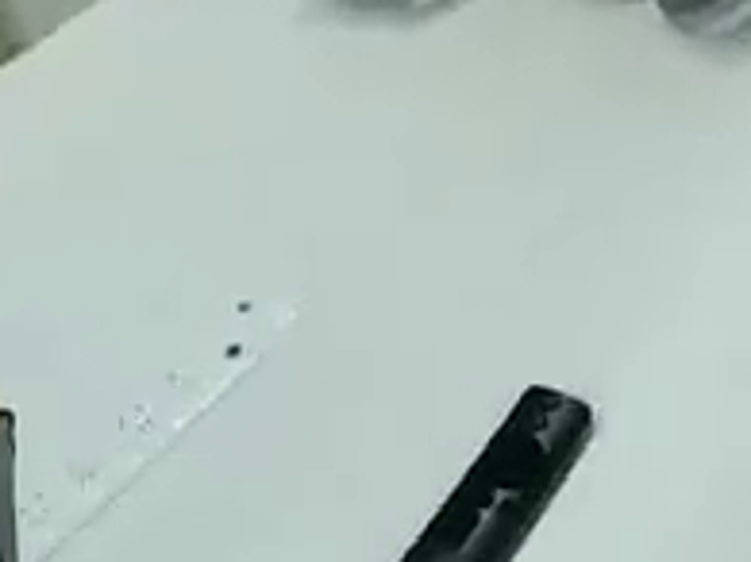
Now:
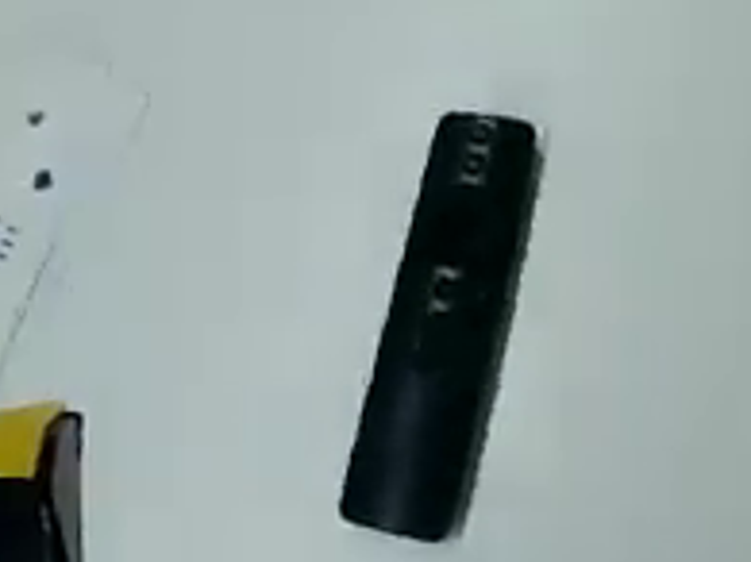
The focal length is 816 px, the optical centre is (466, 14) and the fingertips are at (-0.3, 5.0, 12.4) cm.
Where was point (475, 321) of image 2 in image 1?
[503, 526]
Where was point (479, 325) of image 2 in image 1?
[505, 529]
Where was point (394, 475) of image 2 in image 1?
out of view
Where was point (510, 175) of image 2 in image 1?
[565, 435]
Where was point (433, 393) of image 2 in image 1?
out of view
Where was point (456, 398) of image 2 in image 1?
out of view
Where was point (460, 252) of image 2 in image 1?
[510, 479]
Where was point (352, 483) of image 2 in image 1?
out of view
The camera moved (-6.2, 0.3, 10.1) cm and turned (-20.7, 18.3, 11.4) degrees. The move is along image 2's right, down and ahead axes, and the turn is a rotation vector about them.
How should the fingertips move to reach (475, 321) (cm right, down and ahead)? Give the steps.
Match in image 1: (503, 526)
Lens distortion: too large to triangulate
Depth by eye: about 25.9 cm
Right of the camera: about 0.3 cm
Down from the camera: about 10.3 cm
From the fingertips = (right, down, depth) - fingertips = (0.3, 10.3, 25.9) - (-0.3, 5.0, 12.4) = (0.6, 5.3, 13.5) cm
Between the fingers? no
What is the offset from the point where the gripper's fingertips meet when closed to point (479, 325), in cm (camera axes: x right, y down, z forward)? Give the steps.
Match in image 1: (505, 529)
Lens distortion: too large to triangulate
Depth by eye: about 25.9 cm
Right of the camera: about 0.4 cm
Down from the camera: about 10.4 cm
From the fingertips = (right, down, depth) - fingertips = (0.4, 10.4, 25.9) - (-0.3, 5.0, 12.4) = (0.7, 5.4, 13.5) cm
Between the fingers? no
